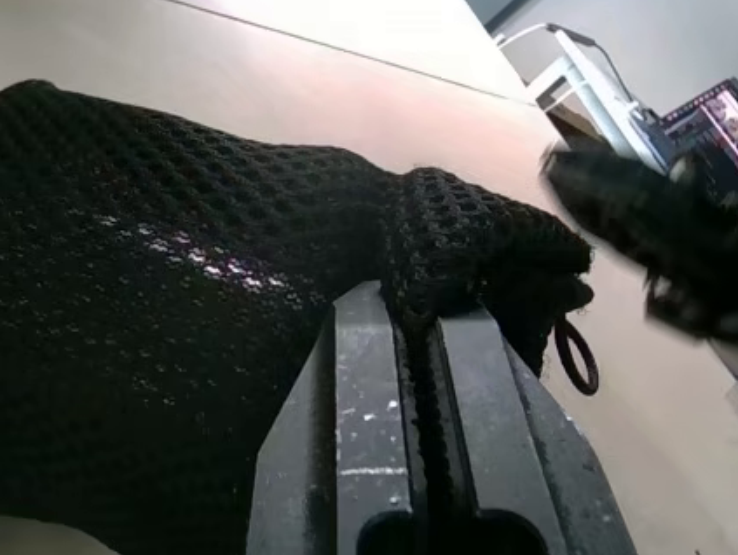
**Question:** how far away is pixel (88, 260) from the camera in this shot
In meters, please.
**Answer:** Around 0.112 meters.

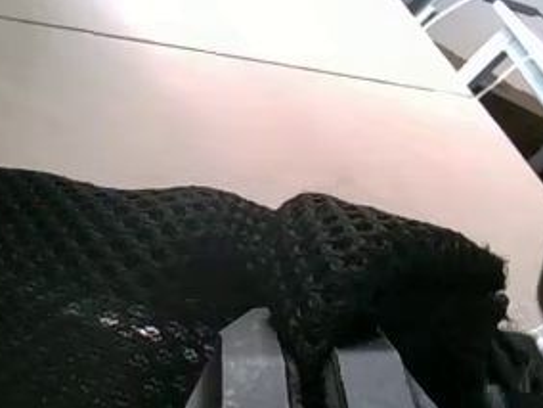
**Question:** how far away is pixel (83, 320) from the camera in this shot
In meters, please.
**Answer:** Around 0.111 meters.

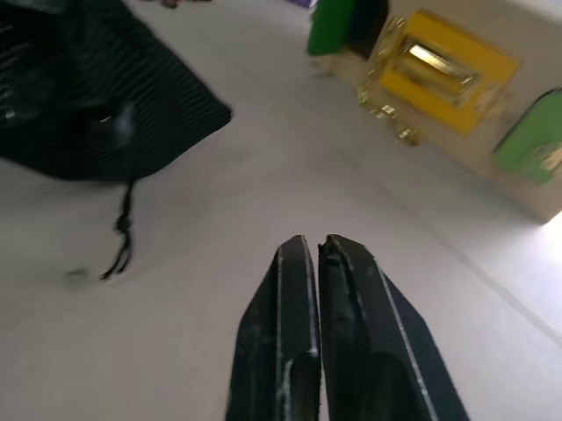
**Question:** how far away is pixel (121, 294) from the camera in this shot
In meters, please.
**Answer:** Around 0.158 meters.

